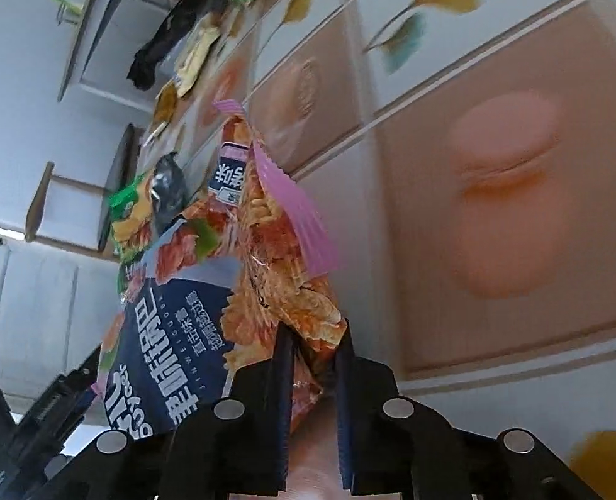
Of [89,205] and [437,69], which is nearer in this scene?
[437,69]

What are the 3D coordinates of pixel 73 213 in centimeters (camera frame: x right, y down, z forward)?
(-100.0, -14.9, 143.1)

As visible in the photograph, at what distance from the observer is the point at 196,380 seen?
13.1cm

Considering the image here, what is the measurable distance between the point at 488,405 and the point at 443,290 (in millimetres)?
37

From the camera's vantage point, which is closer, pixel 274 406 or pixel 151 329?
pixel 274 406

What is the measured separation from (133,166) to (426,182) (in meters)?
1.269

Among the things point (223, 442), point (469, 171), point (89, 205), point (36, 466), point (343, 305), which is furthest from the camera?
point (89, 205)

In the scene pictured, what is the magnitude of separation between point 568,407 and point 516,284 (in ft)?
0.117

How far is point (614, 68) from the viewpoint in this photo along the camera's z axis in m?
0.075

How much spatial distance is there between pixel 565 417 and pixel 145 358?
150 millimetres

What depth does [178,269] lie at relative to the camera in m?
0.156

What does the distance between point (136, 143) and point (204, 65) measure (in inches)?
40.60

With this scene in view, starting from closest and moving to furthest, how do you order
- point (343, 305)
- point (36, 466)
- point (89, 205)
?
point (343, 305)
point (36, 466)
point (89, 205)

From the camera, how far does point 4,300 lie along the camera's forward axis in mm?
1493

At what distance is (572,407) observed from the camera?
0.071m

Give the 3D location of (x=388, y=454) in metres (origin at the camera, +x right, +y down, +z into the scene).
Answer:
(0.016, 0.042, 0.070)

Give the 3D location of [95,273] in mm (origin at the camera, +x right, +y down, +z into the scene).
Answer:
(-1097, 126, 1793)

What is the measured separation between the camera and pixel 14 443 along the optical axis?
21.8 centimetres

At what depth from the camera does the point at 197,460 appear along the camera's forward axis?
0.062 m

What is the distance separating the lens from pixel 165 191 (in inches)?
11.87

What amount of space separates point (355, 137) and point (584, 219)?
103 millimetres

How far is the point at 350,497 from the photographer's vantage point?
115mm

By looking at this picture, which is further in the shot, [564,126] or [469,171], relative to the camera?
[469,171]
